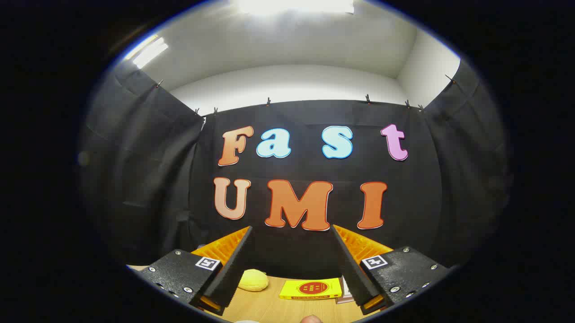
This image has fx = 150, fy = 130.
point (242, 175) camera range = 0.91 m.
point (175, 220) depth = 0.78 m.
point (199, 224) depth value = 0.88 m.
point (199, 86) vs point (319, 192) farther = Point (199, 86).
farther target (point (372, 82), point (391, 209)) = Point (372, 82).
